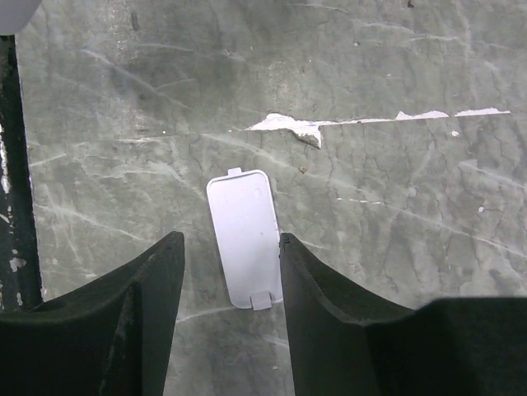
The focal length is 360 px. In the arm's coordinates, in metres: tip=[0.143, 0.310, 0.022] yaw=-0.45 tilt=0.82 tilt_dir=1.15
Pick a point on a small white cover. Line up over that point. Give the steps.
Small white cover: at (240, 200)
Where the gripper would land: (231, 236)
Offset right in the image ≈ 0.004 m
Offset up in the image ≈ 0.016 m
Image right, in the arm's axes = (cos(yaw), sin(yaw)) = (cos(-0.45), sin(-0.45)) = (0.900, -0.435)
Image up, in the arm's axes = (-sin(yaw), cos(yaw)) = (0.435, 0.900)
Move = offset right × image right + offset up × image up = 0.004 × (0.900, -0.435) + 0.016 × (0.435, 0.900) = (0.011, 0.013) m
Goal = tip + move = (0.143, 0.310) + (0.011, 0.013) = (0.154, 0.323) m
Length of the move = √(0.011² + 0.013²) = 0.017 m
Lined up before moving (within 0.02 m)? 0.017 < 0.02, so yes
